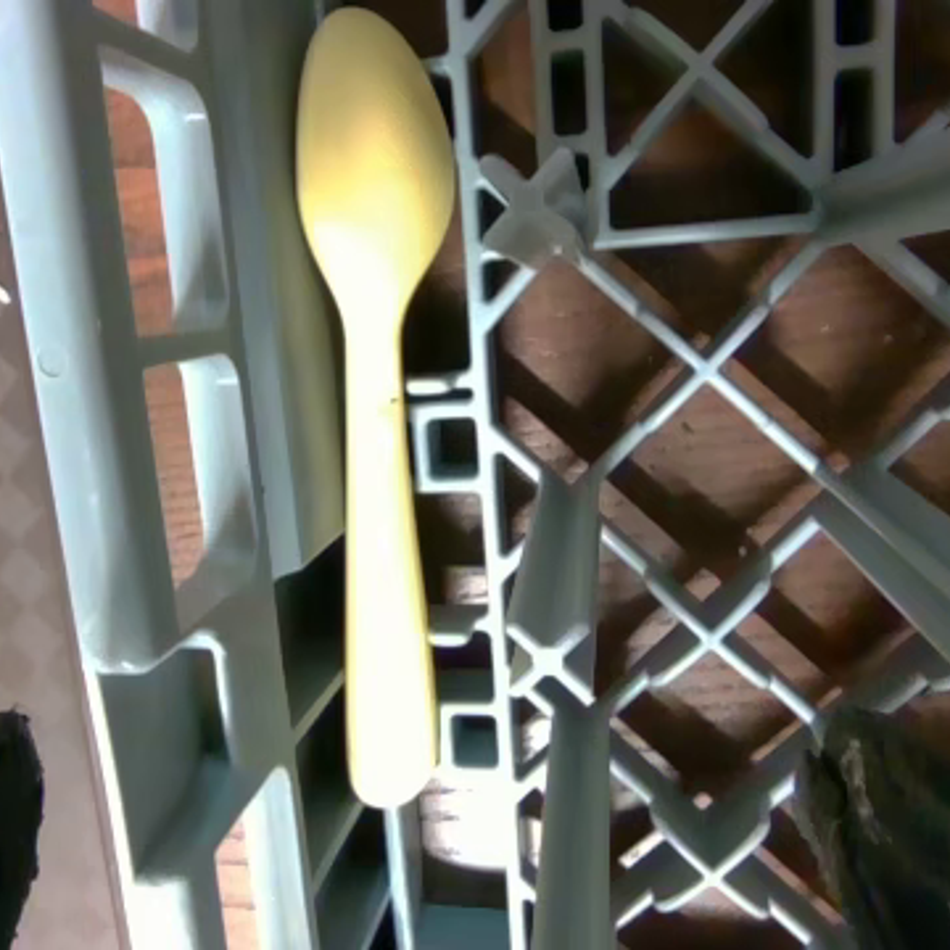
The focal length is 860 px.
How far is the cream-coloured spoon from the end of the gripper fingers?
0.104 meters

